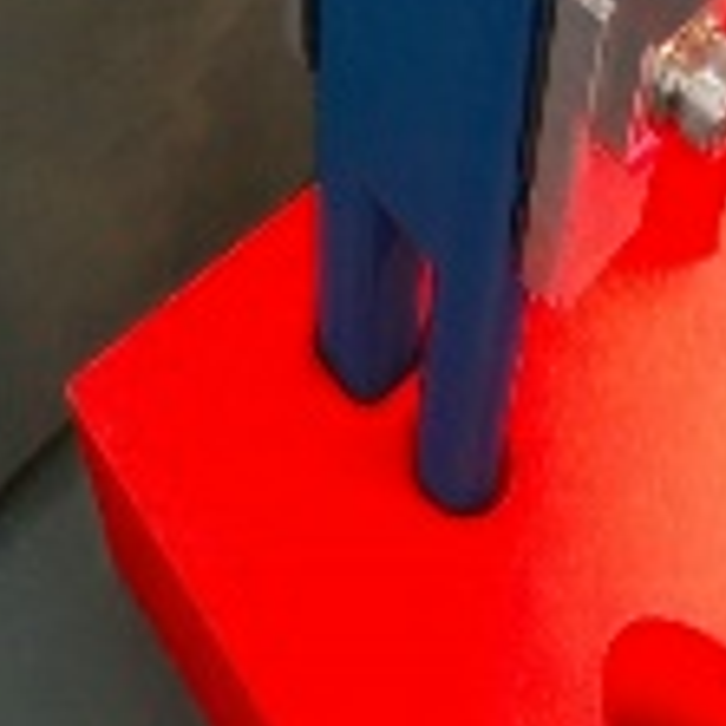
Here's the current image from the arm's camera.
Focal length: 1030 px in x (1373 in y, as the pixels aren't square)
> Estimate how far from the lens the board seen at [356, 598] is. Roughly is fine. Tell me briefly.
17 centimetres.
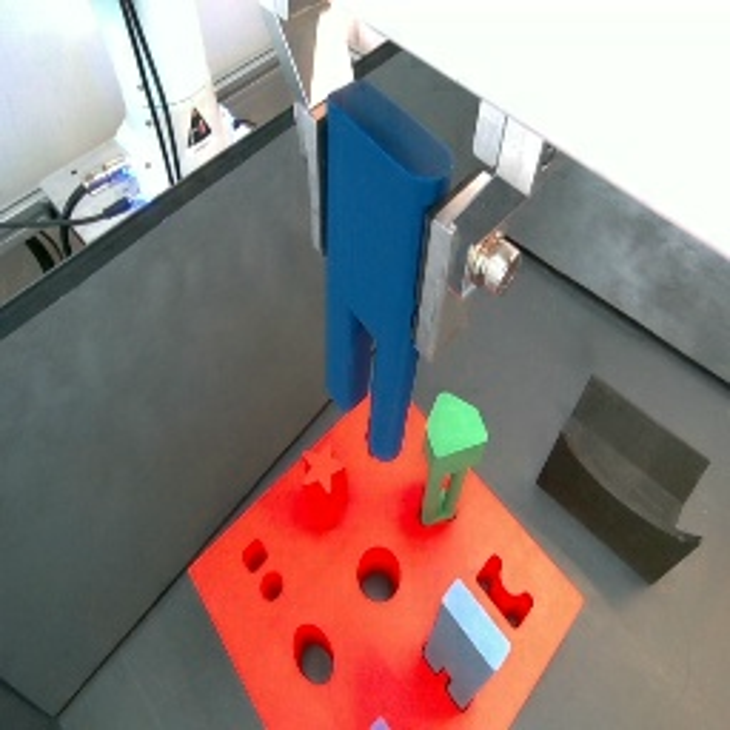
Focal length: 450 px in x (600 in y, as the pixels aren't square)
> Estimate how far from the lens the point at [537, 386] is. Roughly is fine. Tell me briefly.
52 centimetres.
